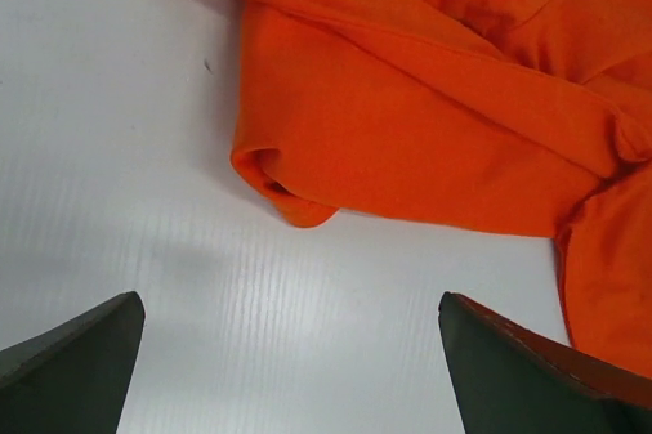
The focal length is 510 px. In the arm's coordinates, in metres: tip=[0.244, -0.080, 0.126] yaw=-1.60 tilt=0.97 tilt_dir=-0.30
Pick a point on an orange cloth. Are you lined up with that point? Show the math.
Orange cloth: pixel (507, 86)
Spot straight below the gripper: (206, 287)
Offset right in the image ≈ 0.164 m
Offset up in the image ≈ 0.114 m
Image right, in the arm's axes = (cos(yaw), sin(yaw)) = (cos(-1.60), sin(-1.60)) = (-0.029, -1.000)
Image up, in the arm's axes = (-sin(yaw), cos(yaw)) = (1.000, -0.029)
Move = offset right × image right + offset up × image up = 0.164 × (-0.029, -1.000) + 0.114 × (1.000, -0.029) = (0.109, -0.167) m
New position = tip + move = (0.244, -0.080) + (0.109, -0.167) = (0.353, -0.247) m
Length of the move = √(0.109² + (-0.167)²) = 0.199 m
Lined up (within 0.02 m)? 0.199 ≥ 0.02, so no
